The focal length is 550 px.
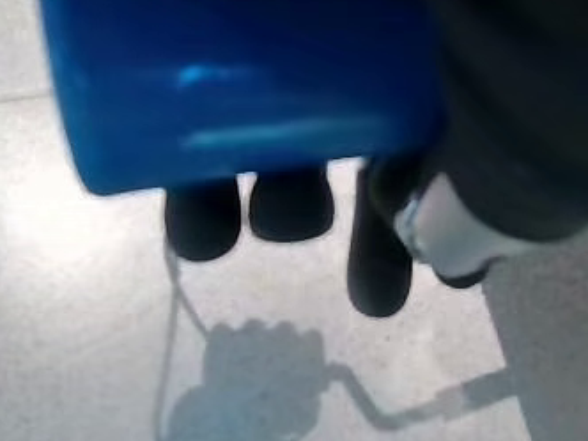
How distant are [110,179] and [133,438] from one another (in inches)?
11.33

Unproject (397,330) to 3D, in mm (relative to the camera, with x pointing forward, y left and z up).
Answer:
(393, -76, -79)

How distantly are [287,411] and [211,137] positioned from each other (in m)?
0.297

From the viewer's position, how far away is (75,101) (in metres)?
0.093

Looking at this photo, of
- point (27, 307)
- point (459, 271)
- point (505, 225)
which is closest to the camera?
point (505, 225)

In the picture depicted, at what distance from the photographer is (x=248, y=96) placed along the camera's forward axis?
0.095m

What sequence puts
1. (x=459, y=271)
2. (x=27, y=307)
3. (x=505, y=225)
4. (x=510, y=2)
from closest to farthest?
1. (x=510, y=2)
2. (x=505, y=225)
3. (x=459, y=271)
4. (x=27, y=307)

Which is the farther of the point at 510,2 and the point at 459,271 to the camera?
the point at 459,271

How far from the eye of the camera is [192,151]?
10.1 cm

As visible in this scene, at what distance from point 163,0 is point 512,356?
39.2 cm

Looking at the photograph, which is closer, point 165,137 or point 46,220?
point 165,137

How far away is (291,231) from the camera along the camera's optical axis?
146mm

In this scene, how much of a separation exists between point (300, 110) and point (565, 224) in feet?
0.152

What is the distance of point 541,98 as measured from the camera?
2.64 inches

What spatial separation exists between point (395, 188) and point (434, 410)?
0.314 meters

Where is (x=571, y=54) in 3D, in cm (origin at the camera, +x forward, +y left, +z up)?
(6.1, -3.0, 1.8)

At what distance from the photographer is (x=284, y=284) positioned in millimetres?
390

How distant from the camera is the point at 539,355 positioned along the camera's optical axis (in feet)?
1.358

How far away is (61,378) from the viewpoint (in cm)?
34.8

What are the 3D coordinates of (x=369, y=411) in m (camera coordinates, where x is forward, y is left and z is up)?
(0.370, -0.052, -0.133)

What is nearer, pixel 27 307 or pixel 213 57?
pixel 213 57

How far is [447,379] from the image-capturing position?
0.389 metres
